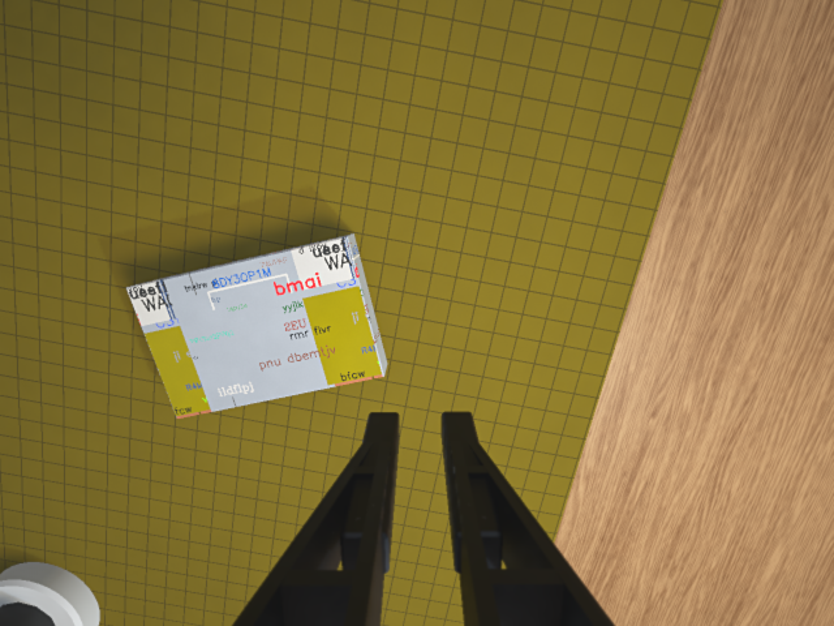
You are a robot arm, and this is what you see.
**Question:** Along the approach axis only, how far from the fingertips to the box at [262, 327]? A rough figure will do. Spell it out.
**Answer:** seventeen centimetres

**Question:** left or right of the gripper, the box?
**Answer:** left

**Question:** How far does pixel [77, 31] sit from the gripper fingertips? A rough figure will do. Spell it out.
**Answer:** thirty-two centimetres

